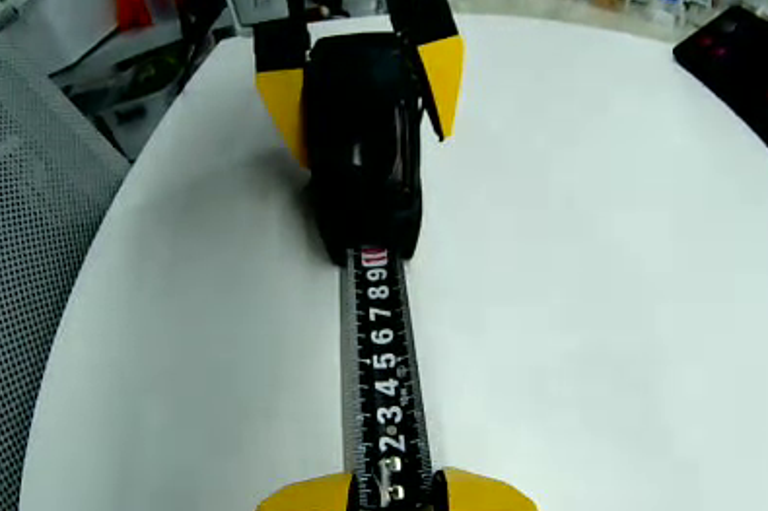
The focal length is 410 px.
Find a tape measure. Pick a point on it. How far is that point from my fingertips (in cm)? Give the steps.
Where the fingertips would meet: at (407, 455), depth ≈ 12.5 cm
Tape measure: at (385, 426), depth ≈ 12.5 cm
Forward = object depth − fingertip depth = 12.5 − 12.5 = 0.0 cm
Right of the fingertips ≈ -0.7 cm
Down from the fingertips ≈ -1.1 cm
Straight-line distance = √(forward² + right² + down²) = √(0.0² + (-0.7)² + (-1.1)²) = 1.3 cm
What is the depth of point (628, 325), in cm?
15.6
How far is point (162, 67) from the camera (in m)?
1.208
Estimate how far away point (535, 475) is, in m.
0.122
